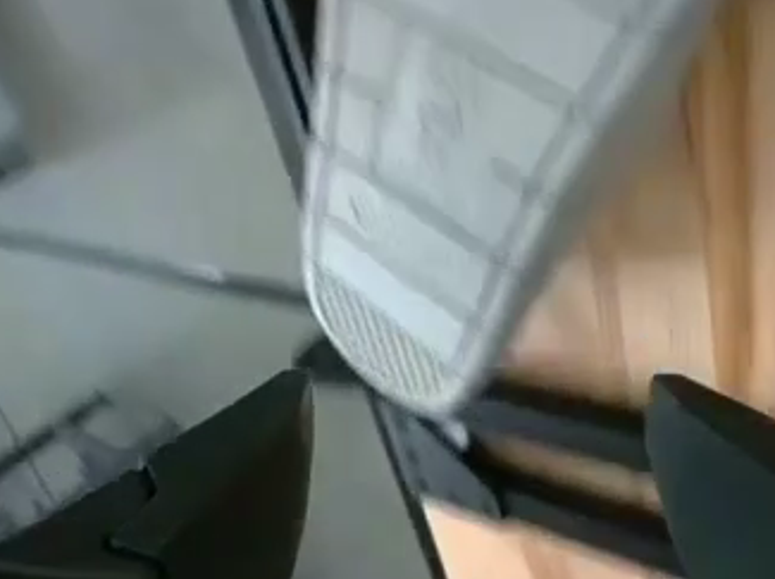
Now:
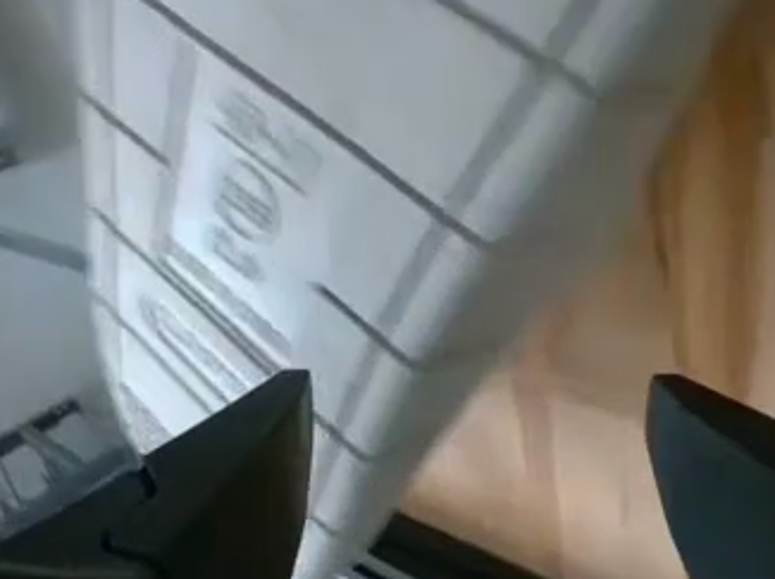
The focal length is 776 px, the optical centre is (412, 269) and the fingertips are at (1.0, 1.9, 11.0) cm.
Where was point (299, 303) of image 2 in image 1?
[472, 179]
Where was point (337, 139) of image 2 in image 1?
[496, 76]
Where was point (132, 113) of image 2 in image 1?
[360, 71]
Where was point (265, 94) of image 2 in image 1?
[450, 53]
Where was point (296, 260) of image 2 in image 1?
[473, 150]
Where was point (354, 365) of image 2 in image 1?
[510, 214]
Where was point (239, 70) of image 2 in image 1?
[434, 40]
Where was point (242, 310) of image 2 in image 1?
[431, 189]
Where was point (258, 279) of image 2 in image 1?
[444, 166]
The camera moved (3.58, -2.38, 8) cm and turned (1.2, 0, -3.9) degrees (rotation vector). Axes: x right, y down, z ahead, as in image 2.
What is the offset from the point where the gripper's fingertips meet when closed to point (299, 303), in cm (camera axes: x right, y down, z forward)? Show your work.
Same point in image 1: (472, 179)
Lens distortion: small
With the camera's turn undone = (472, 179) rotated by (-1.2, 0, 3.9) degrees = (477, 200)
Disparity in x = 477 − 299 = 178 px
Pixels from centre = 477 − 412 = 65 px
Depth = (focal length × move right − pixels from centre × move ahead) / disparity = (776 × 3.58 − 65 × 8) / 178 = (2778.08 − 520) / 178 = 2258.08 / 178 = 12.7 cm
Right of the camera = (x − centre x) × depth / focal length = (299 − 412) × 12.7 / 776 = -1.8 cm
Down from the camera = (y − centre y) × depth / focal length = (303 − 269) × 12.7 / 776 = 0.6 cm
Offset = (right, down, depth) − fingertips = (-1.8, 0.6, 12.7) − (1.0, 1.9, 11.0) = (-2.8, -1.3, 1.7) cm
Between the fingers? no
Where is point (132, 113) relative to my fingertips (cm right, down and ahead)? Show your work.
Same point in image 1: (360, 71)
Lens distortion: small
With the camera's turn undone = (360, 71) rotated by (-1.2, 0, 3.9) degrees = (373, 85)
Disparity in x = 373 − 132 = 241 px
Pixels from centre = 373 − 412 = -39 px
Depth = (focal length × move right − pixels from centre × move ahead) / disparity = (776 × 3.58 − (-39) × 8) / 241 = (2778.08 − (-312)) / 241 = 3090.08 / 241 = 12.8 cm
Right of the camera = (x − centre x) × depth / focal length = (132 − 412) × 12.8 / 776 = -4.6 cm
Down from the camera = (y − centre y) × depth / focal length = (113 − 269) × 12.8 / 776 = -2.6 cm
Offset = (right, down, depth) − fingertips = (-4.6, -2.6, 12.8) − (1.0, 1.9, 11.0) = (-5.6, -4.5, 1.8) cm
Between the fingers? no
